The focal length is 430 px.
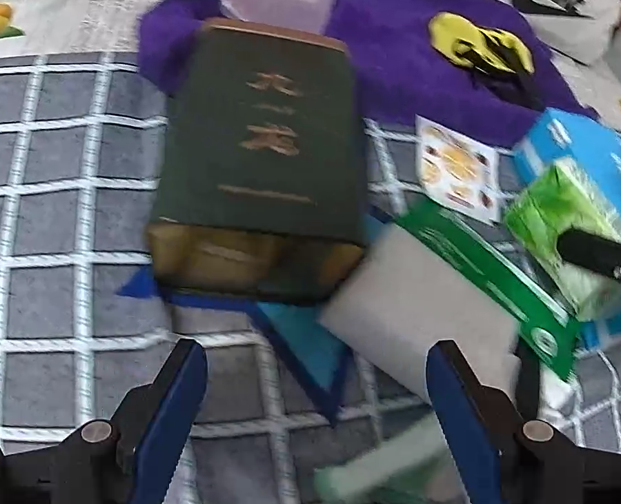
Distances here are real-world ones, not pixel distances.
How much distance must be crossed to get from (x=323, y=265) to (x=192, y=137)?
6.8cm

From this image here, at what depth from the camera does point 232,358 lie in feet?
0.568

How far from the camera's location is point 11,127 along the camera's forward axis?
18.3cm

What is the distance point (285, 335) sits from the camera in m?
0.184

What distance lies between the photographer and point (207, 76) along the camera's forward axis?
161 millimetres

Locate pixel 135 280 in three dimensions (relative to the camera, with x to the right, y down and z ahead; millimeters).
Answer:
(-77, 13, 177)

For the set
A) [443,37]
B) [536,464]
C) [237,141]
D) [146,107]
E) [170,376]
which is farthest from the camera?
[443,37]

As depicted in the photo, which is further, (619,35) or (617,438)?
(619,35)

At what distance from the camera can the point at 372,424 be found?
171 mm

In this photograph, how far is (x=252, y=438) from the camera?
0.516 ft

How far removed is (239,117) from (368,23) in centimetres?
20.9

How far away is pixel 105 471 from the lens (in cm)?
6.5

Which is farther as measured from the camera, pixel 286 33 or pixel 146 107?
pixel 146 107

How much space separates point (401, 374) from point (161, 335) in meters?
0.101

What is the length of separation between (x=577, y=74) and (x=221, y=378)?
53.4cm

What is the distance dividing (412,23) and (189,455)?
1.197 ft

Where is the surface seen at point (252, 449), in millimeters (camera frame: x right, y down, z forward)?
(-23, 79, 155)

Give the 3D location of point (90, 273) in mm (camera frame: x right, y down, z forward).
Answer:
(-99, 10, 172)

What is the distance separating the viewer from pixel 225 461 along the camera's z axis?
5.89 inches

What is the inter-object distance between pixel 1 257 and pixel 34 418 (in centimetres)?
7.7

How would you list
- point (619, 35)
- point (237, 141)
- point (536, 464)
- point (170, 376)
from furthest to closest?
point (619, 35) > point (237, 141) > point (170, 376) > point (536, 464)

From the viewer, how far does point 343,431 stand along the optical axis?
0.167 metres
